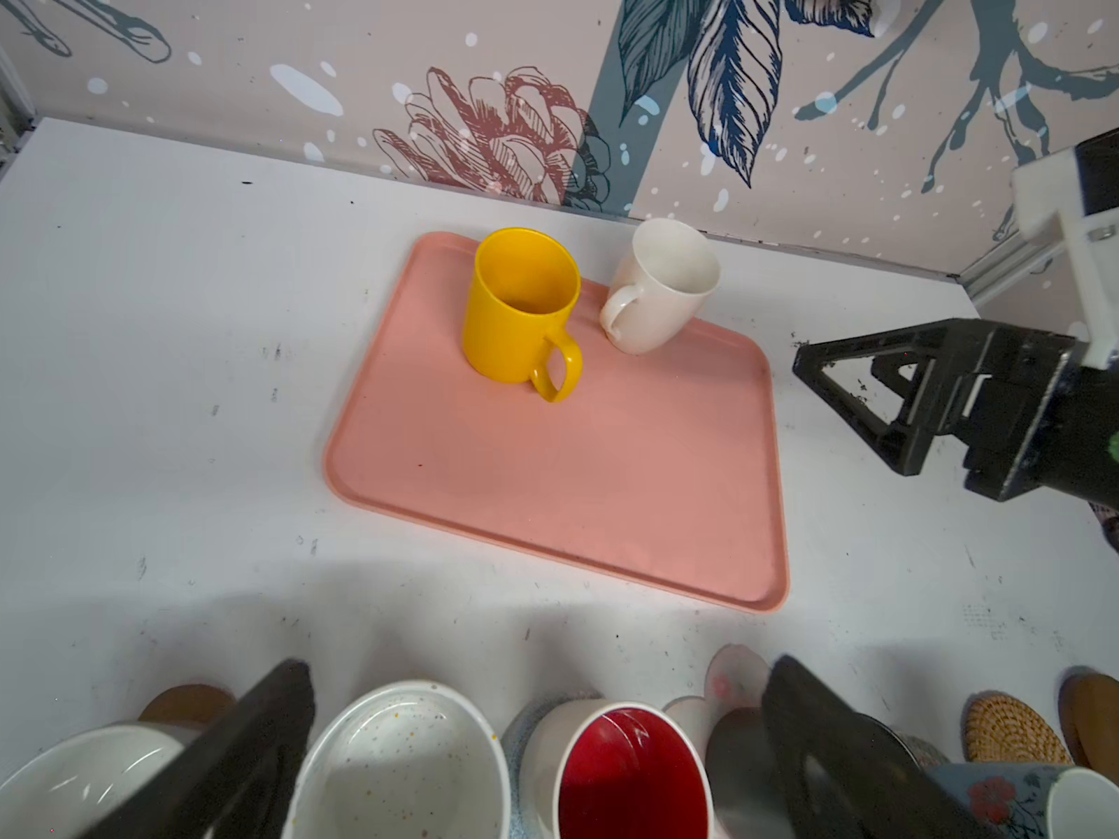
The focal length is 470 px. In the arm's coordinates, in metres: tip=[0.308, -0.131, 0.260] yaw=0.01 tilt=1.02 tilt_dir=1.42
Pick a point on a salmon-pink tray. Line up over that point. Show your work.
Salmon-pink tray: pixel (629, 482)
Spot straight below the gripper: (451, 696)
Error right in the image ≈ 0.150 m
Error up in the image ≈ 0.151 m
Image right, in the arm's axes = (cos(yaw), sin(yaw)) = (cos(0.01), sin(0.01)) = (1.000, 0.010)
Image up, in the arm's axes = (-sin(yaw), cos(yaw)) = (-0.010, 1.000)
Move = error right × image right + error up × image up = 0.150 × (1.000, 0.010) + 0.151 × (-0.010, 1.000) = (0.148, 0.152) m
Target = tip + move = (0.308, -0.131) + (0.148, 0.152) = (0.456, 0.021) m
Length of the move = √(0.148² + 0.152²) = 0.212 m
Lined up to begin with (within 0.02 m)? 0.212 ≥ 0.02, so no
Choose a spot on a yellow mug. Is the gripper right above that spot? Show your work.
Yellow mug: pixel (526, 275)
Spot straight below the gripper: (451, 696)
Error right in the image ≈ 0.041 m
Error up in the image ≈ 0.282 m
Image right, in the arm's axes = (cos(yaw), sin(yaw)) = (cos(0.01), sin(0.01)) = (1.000, 0.010)
Image up, in the arm's axes = (-sin(yaw), cos(yaw)) = (-0.010, 1.000)
Move = error right × image right + error up × image up = 0.041 × (1.000, 0.010) + 0.282 × (-0.010, 1.000) = (0.038, 0.282) m
Target = tip + move = (0.308, -0.131) + (0.038, 0.282) = (0.346, 0.151) m
Length of the move = √(0.038² + 0.282²) = 0.285 m
Lined up (within 0.02 m)? 0.285 ≥ 0.02, so no
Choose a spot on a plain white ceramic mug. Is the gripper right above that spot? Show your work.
Plain white ceramic mug: pixel (666, 304)
Spot straight below the gripper: (451, 696)
Error right in the image ≈ 0.155 m
Error up in the image ≈ 0.261 m
Image right, in the arm's axes = (cos(yaw), sin(yaw)) = (cos(0.01), sin(0.01)) = (1.000, 0.010)
Image up, in the arm's axes = (-sin(yaw), cos(yaw)) = (-0.010, 1.000)
Move = error right × image right + error up × image up = 0.155 × (1.000, 0.010) + 0.261 × (-0.010, 1.000) = (0.152, 0.263) m
Target = tip + move = (0.308, -0.131) + (0.152, 0.263) = (0.460, 0.132) m
Length of the move = √(0.152² + 0.263²) = 0.304 m
Lined up (within 0.02 m)? 0.304 ≥ 0.02, so no
